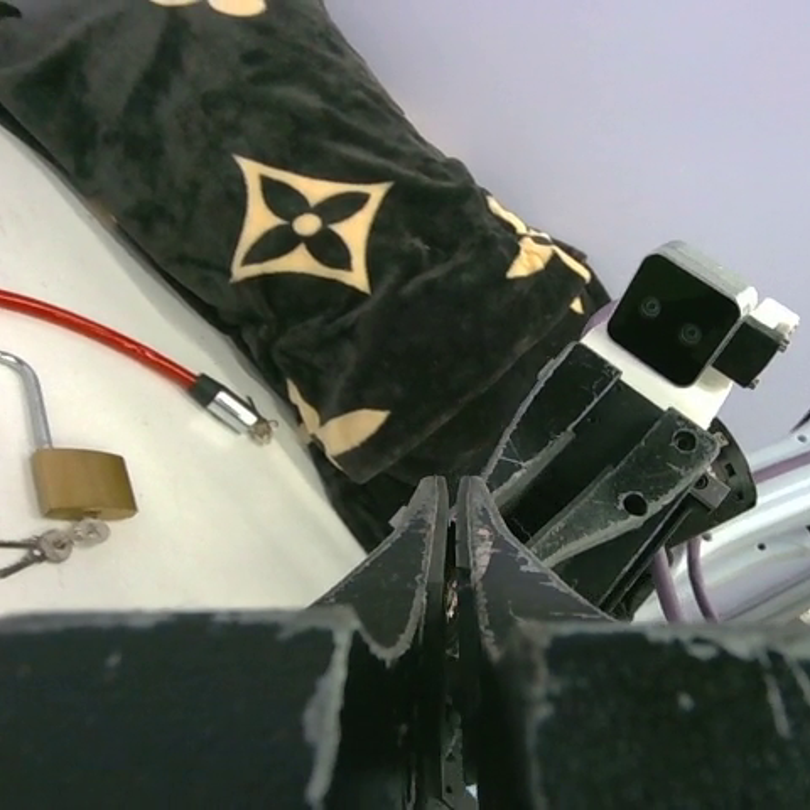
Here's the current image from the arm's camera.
- how far the brass padlock seen at x=78, y=481 from gripper fingers
A) 35.7 cm
B) 76.3 cm
- A)
